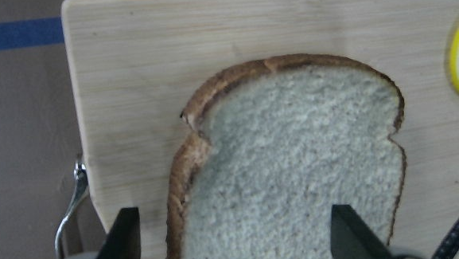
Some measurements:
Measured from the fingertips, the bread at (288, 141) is 4.3 cm away.
